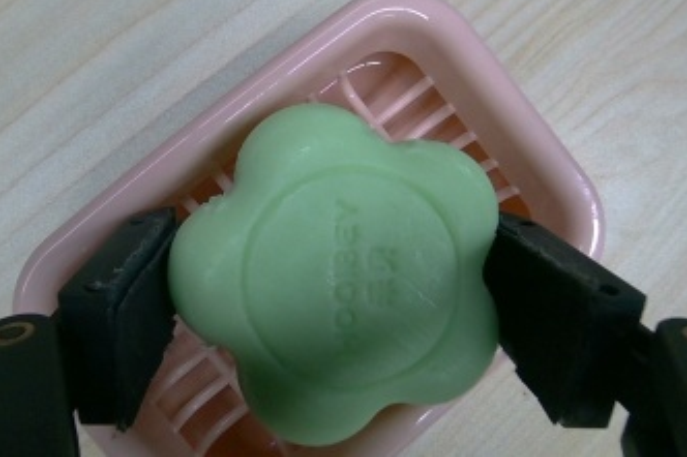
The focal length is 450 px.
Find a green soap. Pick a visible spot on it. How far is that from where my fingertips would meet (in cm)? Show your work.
Where the fingertips would meet: at (326, 234), depth ≈ 11.2 cm
Green soap: at (325, 259), depth ≈ 7.3 cm
Ahead = object depth - fingertip depth = 7.3 - 11.2 = -3.9 cm
Right of the fingertips ≈ -0.4 cm
Down from the fingertips ≈ 0.2 cm
Straight-line distance = √(ahead² + right² + down²) = √((-3.9)² + (-0.4)² + 0.2²) = 3.9 cm
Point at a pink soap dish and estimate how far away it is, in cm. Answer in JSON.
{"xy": [394, 61], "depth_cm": 12.3}
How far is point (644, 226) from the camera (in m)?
0.140
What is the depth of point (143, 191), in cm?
10.0
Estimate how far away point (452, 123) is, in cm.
12.0
